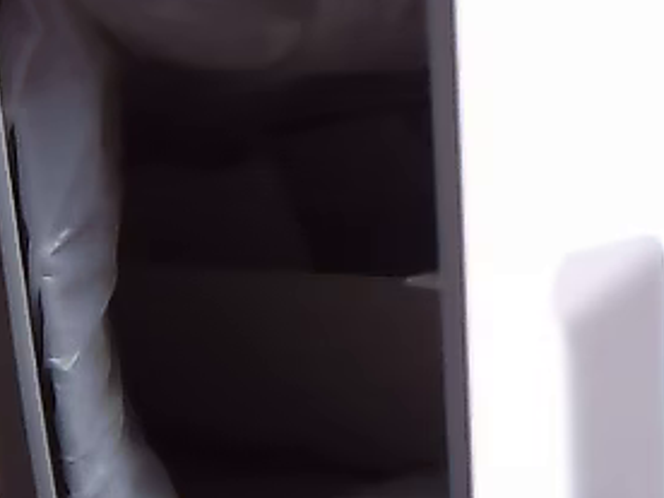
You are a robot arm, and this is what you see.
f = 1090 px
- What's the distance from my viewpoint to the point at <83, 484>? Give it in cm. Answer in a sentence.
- Seen from the camera, the point at <83, 484> lies at a depth of 27.6cm.
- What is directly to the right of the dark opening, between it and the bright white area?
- A narrow grey vertical edge is directly to the right of the dark opening.
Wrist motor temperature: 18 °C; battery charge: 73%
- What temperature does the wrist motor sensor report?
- The wrist motor sensor reports 18 °C.
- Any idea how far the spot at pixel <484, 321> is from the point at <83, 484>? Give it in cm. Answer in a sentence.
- The point at <83, 484> lies at a distance from the spot at pixel <484, 321> of about 18.2cm.
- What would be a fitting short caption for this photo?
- Blurry view into a dark, shadowy opening
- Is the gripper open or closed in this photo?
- It can't be told from this photo, because no gripper can be clearly made out.
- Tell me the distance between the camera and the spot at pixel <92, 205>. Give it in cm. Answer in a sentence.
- Along the camera's viewing axis, the spot at pixel <92, 205> is 28.1cm out.
